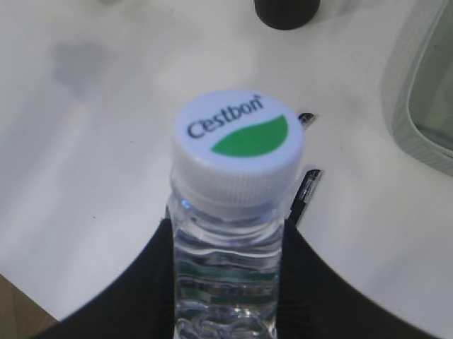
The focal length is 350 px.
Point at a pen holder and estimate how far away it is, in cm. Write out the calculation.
Position in the image: (287, 13)
Opposite edges: (257, 15), (315, 15)
Size in pixels = 315 - 257 = 58 px
Actual size ≈ 6.9 cm
Distance = focal length × actual size / size in pixels = 350 × 6.9 / 58 = 41.6 cm
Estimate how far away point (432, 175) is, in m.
0.36
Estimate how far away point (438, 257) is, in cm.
34.3
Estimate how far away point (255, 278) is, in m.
0.10
